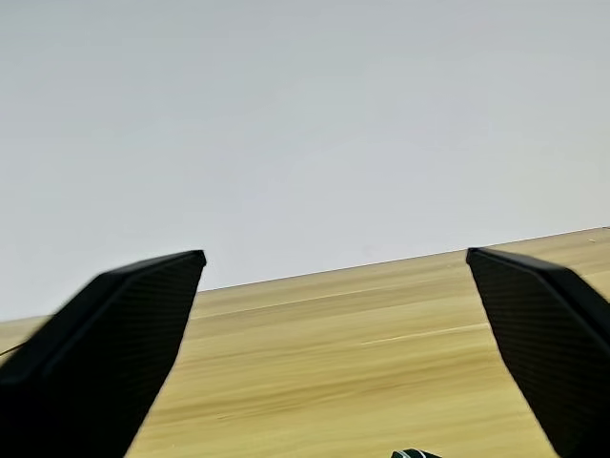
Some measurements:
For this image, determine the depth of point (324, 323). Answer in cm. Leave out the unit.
48.0
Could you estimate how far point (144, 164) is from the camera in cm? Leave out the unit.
58.4
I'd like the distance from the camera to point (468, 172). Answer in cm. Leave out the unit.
62.9
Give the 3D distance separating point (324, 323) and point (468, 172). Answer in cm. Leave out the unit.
45.5
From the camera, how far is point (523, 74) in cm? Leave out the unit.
59.0
